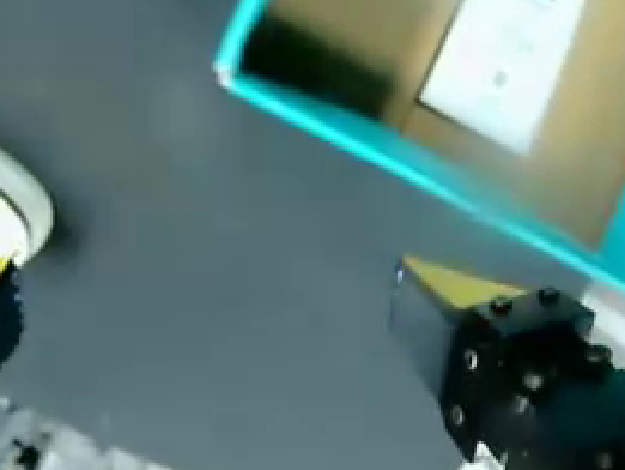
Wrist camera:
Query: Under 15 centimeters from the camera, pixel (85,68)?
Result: no
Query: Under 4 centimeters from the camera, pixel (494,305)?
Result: no
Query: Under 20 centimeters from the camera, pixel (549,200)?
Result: no
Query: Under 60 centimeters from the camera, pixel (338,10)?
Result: yes
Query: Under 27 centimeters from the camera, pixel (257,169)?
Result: no
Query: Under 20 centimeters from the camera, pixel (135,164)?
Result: no
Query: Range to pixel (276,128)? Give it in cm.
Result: 37 centimeters
